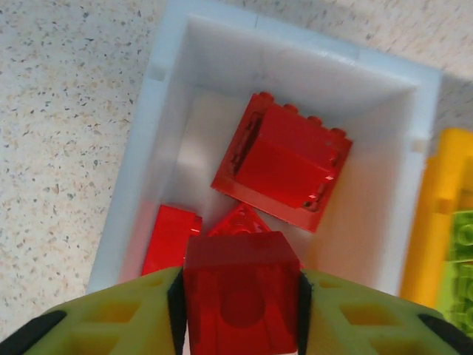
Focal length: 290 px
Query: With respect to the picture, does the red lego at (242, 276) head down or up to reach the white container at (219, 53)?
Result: up
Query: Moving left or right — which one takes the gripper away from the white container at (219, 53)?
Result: right
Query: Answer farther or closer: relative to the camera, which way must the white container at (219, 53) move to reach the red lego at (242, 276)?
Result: closer
